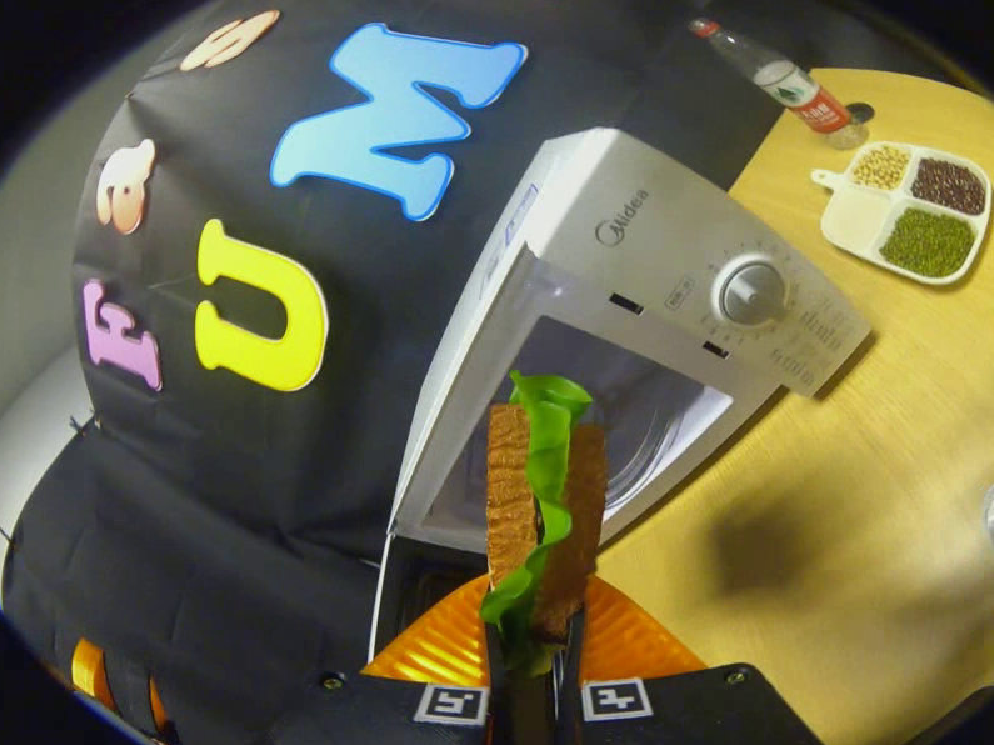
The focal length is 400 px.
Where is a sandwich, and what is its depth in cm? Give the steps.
Position in the image: (543, 445)
Edges: (486, 522), (600, 527)
Size in the image = √((600 − 486)² + (527 − 522)²) = 114 px
True size ≈ 3.5 cm
Depth = focal length × true size / size in the image = 400 × 3.5 / 114 = 12.3 cm
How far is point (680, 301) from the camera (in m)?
0.187
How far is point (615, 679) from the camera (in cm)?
7.0
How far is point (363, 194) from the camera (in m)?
0.440
